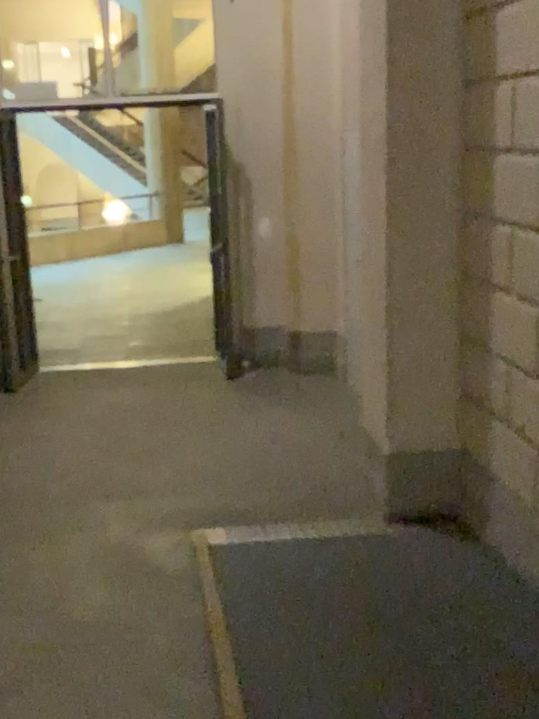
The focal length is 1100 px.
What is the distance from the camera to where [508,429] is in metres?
4.66

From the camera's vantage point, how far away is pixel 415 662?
3584 mm

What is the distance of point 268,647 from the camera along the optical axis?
3748 millimetres

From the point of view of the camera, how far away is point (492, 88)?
4572mm

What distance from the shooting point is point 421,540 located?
5.02 meters

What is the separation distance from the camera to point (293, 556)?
481 cm

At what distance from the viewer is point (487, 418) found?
5.07 meters

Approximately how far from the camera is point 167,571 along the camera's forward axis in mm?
4874

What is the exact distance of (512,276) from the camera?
4.43 m

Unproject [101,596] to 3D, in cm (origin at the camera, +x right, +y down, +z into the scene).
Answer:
(-71, 101, 459)
